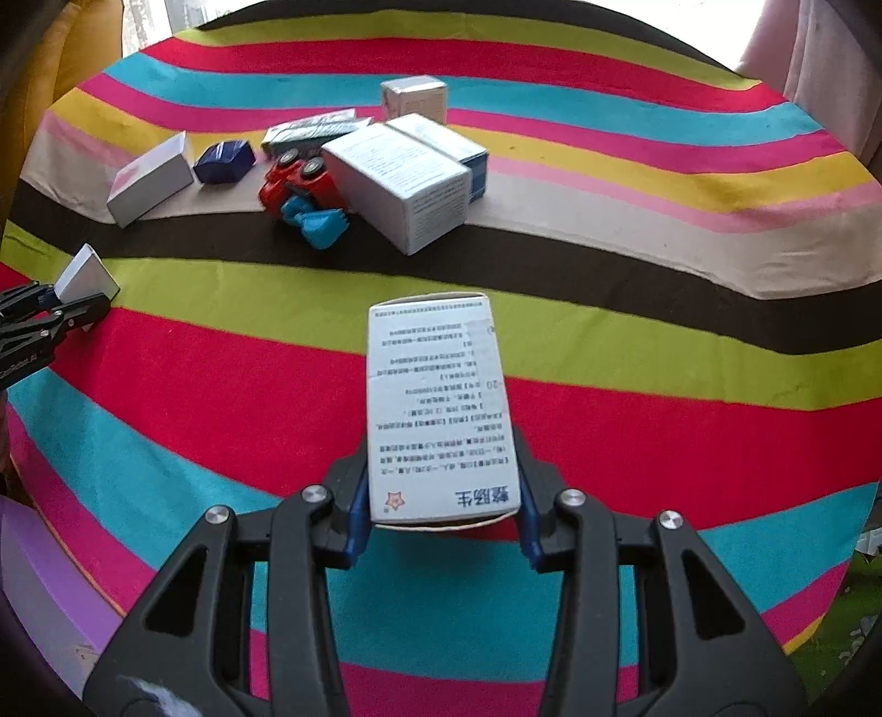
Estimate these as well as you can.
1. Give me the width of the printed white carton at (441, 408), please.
It's about 4.0 cm across.
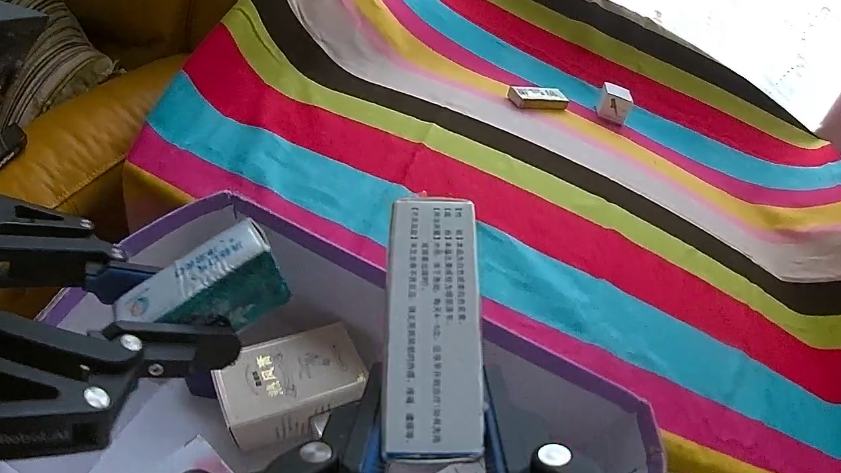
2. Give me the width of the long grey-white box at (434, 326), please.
It's about 2.3 cm across.
